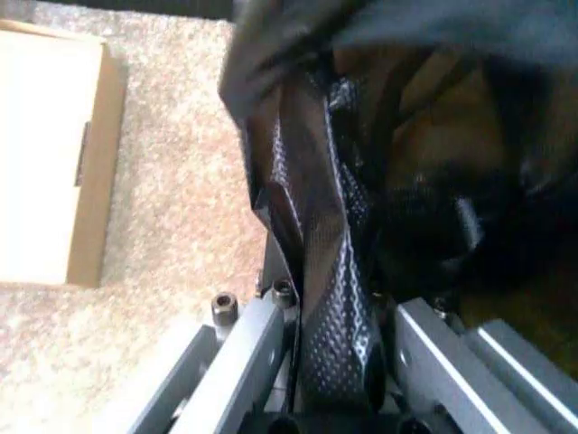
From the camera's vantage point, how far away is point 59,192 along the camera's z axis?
26.3 centimetres

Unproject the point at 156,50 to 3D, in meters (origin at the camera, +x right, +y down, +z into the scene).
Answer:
(-0.168, -0.162, 0.374)

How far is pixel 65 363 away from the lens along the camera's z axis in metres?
0.29

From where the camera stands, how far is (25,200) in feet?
0.83

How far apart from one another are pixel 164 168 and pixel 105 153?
6.2 cm

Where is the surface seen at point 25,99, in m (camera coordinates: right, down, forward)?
(-0.247, -0.084, 0.274)

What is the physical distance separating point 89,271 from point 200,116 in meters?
0.18

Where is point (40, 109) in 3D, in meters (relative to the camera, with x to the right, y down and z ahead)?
(-0.233, -0.077, 0.274)

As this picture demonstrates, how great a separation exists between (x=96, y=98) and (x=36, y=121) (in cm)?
5.2

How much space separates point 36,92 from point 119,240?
129 mm

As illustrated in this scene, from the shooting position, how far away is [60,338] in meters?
0.29

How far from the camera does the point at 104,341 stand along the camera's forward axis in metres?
0.30

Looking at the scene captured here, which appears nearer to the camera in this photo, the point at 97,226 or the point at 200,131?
the point at 97,226

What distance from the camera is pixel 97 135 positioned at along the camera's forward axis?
29.5 centimetres

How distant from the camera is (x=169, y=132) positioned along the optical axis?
1.164 feet

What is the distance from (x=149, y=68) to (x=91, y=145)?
4.79 inches

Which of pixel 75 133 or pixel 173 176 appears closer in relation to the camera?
pixel 75 133

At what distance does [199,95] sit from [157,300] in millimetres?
192

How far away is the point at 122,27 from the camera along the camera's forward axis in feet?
1.23

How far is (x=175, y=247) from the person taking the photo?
0.33 metres
